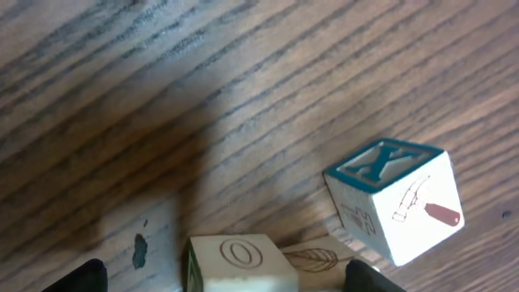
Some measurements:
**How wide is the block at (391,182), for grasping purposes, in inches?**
About 1.7 inches

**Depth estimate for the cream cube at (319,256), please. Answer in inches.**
About 4.5 inches

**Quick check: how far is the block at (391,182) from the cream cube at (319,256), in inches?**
About 1.5 inches

